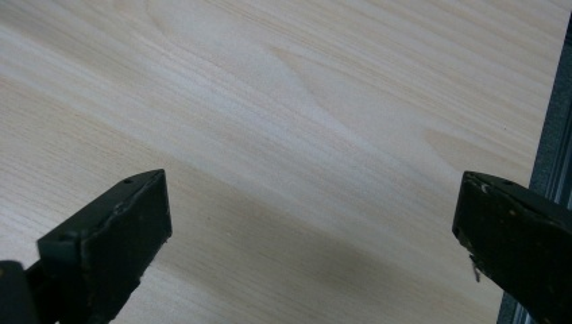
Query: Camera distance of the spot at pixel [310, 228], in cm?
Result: 12.7 cm
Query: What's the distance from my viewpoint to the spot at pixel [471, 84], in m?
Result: 0.152 m
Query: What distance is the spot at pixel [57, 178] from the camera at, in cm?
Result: 12.1 cm
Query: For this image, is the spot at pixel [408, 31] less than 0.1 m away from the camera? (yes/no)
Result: no
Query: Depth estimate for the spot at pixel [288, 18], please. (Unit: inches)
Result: 5.9 in
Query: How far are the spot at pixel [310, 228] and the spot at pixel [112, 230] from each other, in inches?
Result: 3.2 in
